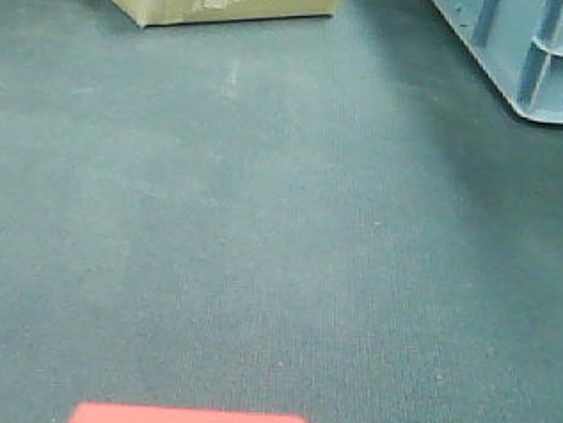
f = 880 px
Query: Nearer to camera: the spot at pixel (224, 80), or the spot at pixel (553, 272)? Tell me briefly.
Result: The spot at pixel (553, 272).
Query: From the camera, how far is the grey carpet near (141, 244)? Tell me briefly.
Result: 57.0 cm.
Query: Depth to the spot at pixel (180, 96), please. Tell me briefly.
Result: Depth: 77.4 cm.
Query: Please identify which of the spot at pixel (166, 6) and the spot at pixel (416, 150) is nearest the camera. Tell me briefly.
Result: The spot at pixel (416, 150).
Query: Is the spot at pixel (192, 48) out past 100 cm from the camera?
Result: no
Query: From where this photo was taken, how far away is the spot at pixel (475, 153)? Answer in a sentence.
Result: I'd say 75.9 cm.
